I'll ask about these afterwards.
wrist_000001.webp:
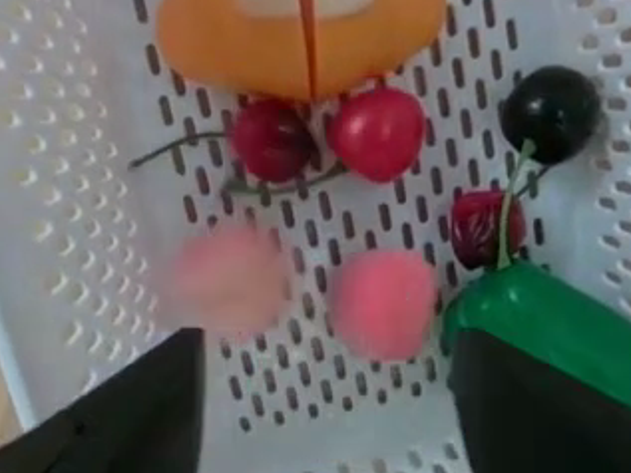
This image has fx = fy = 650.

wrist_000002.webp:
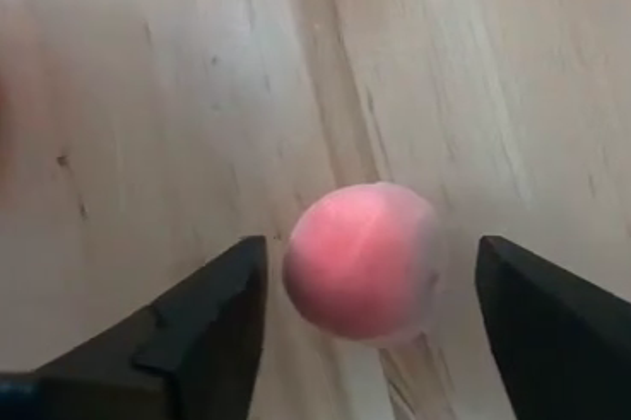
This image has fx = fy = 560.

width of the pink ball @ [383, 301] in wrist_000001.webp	2.9 cm
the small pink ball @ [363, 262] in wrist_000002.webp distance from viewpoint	9.5 cm
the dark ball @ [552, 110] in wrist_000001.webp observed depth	16.6 cm
